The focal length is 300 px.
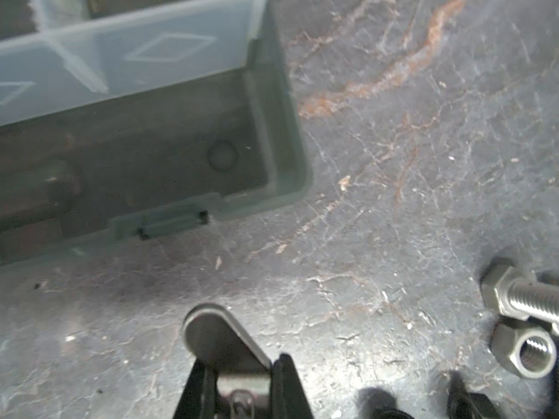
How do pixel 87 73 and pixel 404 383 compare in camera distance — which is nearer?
pixel 87 73

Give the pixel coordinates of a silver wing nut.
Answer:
[210, 335]

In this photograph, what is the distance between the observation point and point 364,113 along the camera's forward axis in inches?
6.62

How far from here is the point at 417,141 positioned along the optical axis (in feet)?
0.571

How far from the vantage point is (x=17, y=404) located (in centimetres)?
13.4

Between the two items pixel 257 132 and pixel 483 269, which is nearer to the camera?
pixel 257 132

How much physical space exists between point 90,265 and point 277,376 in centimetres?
11.0

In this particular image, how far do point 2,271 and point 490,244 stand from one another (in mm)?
251

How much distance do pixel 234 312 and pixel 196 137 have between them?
86 mm

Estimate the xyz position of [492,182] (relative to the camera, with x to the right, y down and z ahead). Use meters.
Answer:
(0.115, -0.014, 0.183)

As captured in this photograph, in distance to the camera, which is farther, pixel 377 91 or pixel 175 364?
pixel 377 91

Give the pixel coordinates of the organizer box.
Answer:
[291,128]

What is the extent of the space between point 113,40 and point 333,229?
12.6cm

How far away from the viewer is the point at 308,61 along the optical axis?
162mm

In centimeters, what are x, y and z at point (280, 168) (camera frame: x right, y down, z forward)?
(-0.1, -2.0, 15.7)

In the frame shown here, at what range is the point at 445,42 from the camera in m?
0.177

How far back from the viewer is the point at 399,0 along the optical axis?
0.565 ft

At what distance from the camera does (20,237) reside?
132 mm

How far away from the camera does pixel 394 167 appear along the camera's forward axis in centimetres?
17.1
